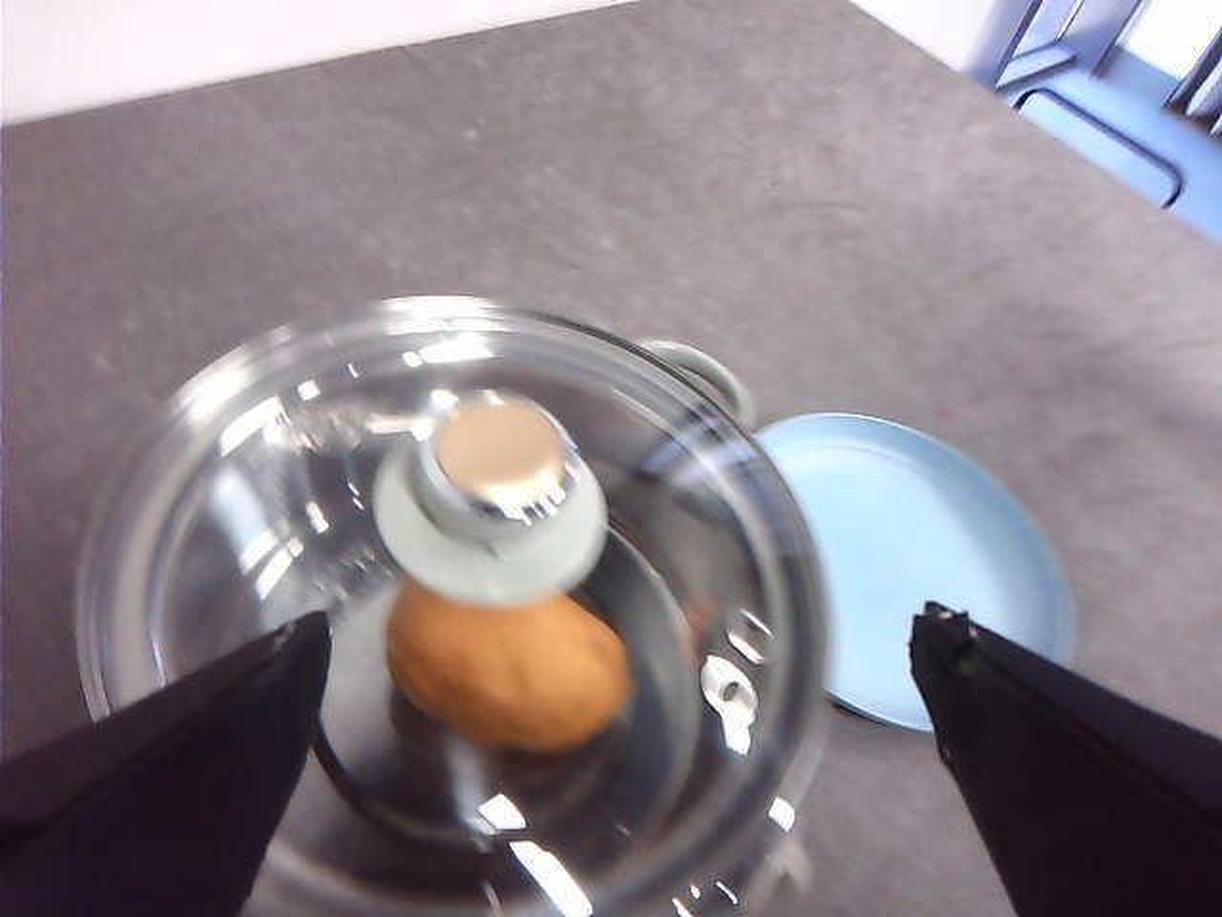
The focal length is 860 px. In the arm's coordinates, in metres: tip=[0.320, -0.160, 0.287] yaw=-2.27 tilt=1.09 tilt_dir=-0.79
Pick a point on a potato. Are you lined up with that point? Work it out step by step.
Potato: pixel (506, 669)
Going straight down, the gripper lands at: (537, 901)
Error right in the image: about -0.014 m
Error up in the image: about 0.082 m
Image right, in the arm's axes = (cos(yaw), sin(yaw)) = (cos(-2.27), sin(-2.27)) = (-0.644, -0.765)
Image up, in the arm's axes = (-sin(yaw), cos(yaw)) = (0.765, -0.644)
Move = error right * image right + error up * image up = -0.014 * (-0.644, -0.765) + 0.082 * (0.765, -0.644) = (0.072, -0.042) m
New position = tip + move = (0.320, -0.160) + (0.072, -0.042) = (0.392, -0.202) m
Distance to move = sqrt(0.072^2 + (-0.042)^2) = 0.083 m
Lined up (within 0.02 m)? 0.083 >= 0.02, so no
